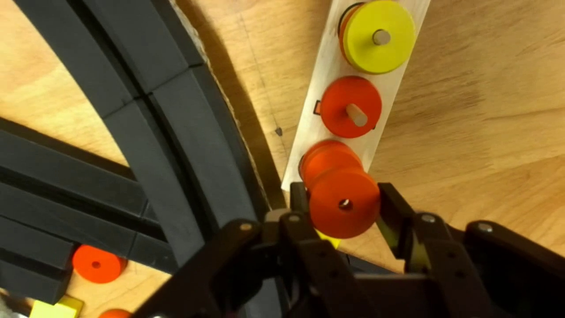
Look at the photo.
Considering only the image's vertical axis, the way the orange disc @ (346, 210) lies from the curved black track is down.
Moving the yellow disc @ (379, 35) over to the curved black track requires a horizontal shift in the frame to the left.
If the curved black track were picked up and set down at the orange disc @ (346, 210), it would have traveled across the image to the right.
In this photo, the way the red-orange disc @ (348, 101) must go, left or right, to reach the curved black track is left.
Sliding the orange disc @ (346, 210) over to the yellow disc @ (379, 35) would move it in the image in this vertical direction: up.
Vertical direction of the orange disc @ (346, 210) from the red-orange disc @ (348, 101) in the frame: down
